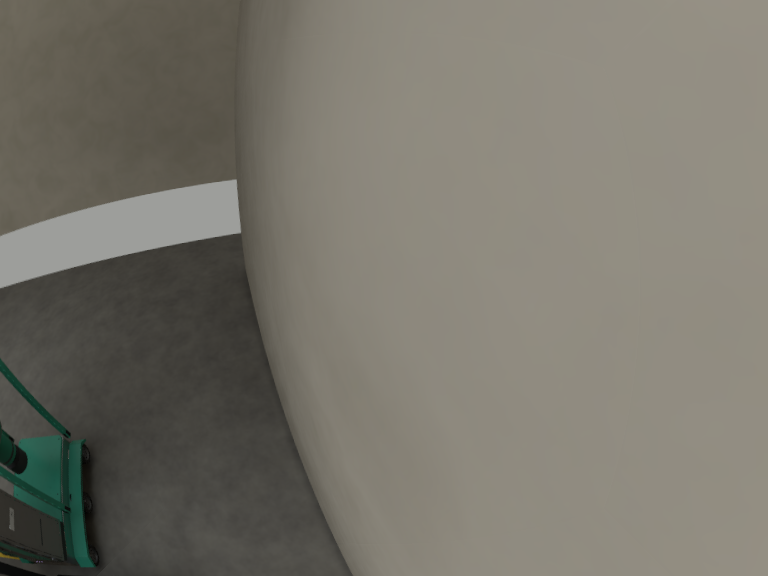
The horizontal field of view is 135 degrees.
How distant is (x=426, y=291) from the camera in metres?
0.164

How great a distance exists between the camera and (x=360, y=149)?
0.662 ft

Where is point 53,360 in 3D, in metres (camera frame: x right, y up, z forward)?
(-2.351, -0.516, 1.420)

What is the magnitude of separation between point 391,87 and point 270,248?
0.618m

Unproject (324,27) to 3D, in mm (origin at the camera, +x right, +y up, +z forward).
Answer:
(-52, 230, 220)

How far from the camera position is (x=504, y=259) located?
0.113 m

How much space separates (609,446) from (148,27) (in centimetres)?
452.8

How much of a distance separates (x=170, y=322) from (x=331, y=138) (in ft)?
7.453

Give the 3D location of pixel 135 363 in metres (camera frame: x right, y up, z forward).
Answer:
(-1.595, -0.485, 1.630)

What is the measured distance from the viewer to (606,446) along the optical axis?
8.0 centimetres

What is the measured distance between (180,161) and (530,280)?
452.3cm

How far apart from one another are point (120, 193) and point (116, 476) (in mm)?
3688

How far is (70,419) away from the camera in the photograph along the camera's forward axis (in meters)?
1.190

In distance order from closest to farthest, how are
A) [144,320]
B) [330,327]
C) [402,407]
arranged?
[402,407]
[330,327]
[144,320]

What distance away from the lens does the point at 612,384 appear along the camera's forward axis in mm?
78

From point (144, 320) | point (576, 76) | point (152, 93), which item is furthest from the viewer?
point (152, 93)

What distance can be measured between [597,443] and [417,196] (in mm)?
132

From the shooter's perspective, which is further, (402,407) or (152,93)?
(152,93)

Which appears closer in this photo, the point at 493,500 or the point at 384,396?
the point at 493,500

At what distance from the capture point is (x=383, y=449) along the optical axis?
272 millimetres

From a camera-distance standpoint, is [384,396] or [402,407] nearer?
[402,407]

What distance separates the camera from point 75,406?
1264 millimetres

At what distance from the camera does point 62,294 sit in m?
1.873
